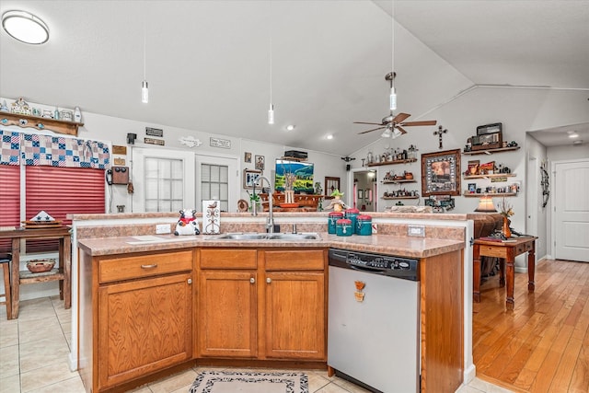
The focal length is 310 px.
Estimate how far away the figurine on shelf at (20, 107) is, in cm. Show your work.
Edges: (10, 108), (31, 108)
Actual span ≈ 24.6 cm
Span in pixels = 31 - 10 = 21 px
Depth = focal length · actual span / span in pixels = 310 · 24.6 / 21 = 363.1 cm
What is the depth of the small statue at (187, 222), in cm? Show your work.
Edges: (187, 209), (187, 235)
Actual span ≈ 20.6 cm
Span in pixels = 235 - 209 = 26 px
Depth = focal length · actual span / span in pixels = 310 · 20.6 / 26 = 245.6 cm
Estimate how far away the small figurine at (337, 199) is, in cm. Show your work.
Edges: (324, 207), (347, 207)
Actual span ≈ 19.8 cm
Span in pixels = 347 - 324 = 23 px
Depth = focal length · actual span / span in pixels = 310 · 19.8 / 23 = 266.9 cm
